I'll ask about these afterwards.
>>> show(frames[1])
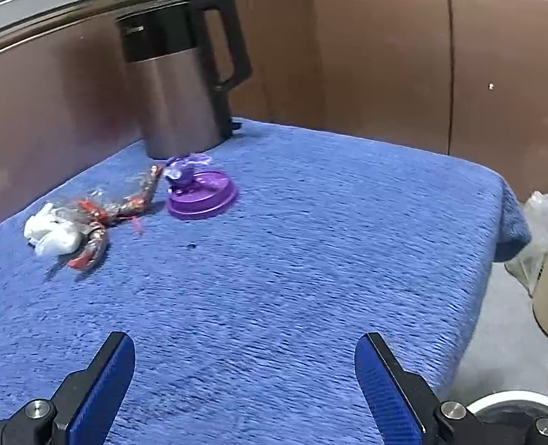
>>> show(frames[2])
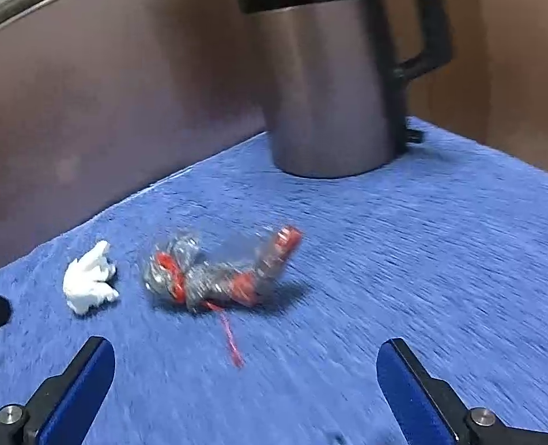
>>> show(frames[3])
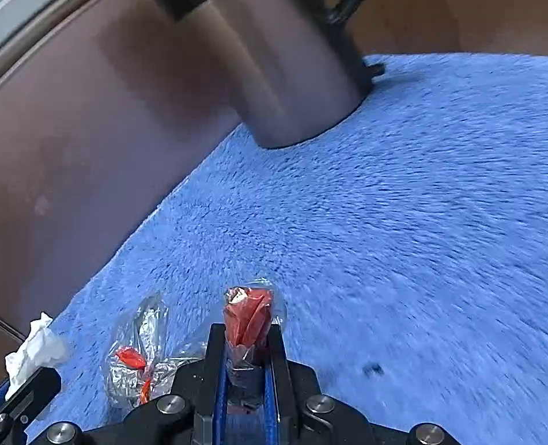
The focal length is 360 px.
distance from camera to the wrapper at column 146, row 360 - 14.0 centimeters
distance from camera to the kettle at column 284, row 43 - 28.2 centimeters
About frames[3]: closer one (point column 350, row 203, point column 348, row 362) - point column 348, row 362
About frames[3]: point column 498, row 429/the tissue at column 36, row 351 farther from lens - the tissue at column 36, row 351
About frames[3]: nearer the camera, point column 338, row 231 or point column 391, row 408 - point column 391, row 408
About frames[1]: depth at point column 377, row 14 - 89.0 centimeters
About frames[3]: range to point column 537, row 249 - 13.5 centimeters
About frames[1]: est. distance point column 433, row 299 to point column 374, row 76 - 95.0 centimeters
